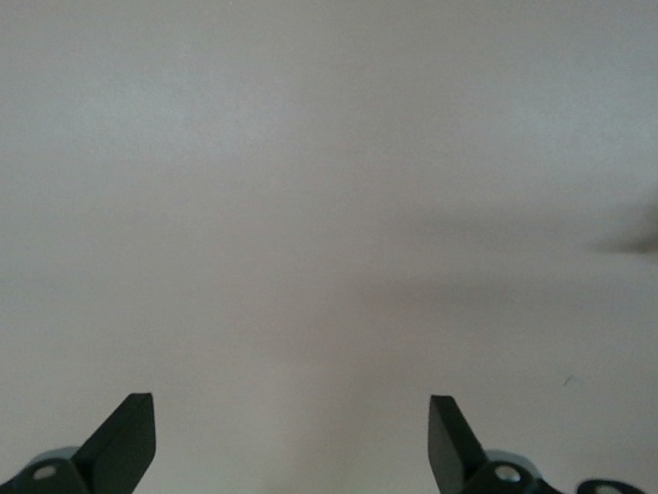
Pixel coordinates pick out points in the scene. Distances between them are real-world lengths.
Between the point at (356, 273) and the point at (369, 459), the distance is 283 mm.
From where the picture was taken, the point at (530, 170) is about 603 mm away.
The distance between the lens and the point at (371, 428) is 673 mm.
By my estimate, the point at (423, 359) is 653 mm from the camera.
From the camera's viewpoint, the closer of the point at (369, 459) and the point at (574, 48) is the point at (574, 48).
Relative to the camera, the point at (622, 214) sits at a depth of 613 mm.
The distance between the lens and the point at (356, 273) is 630 mm.
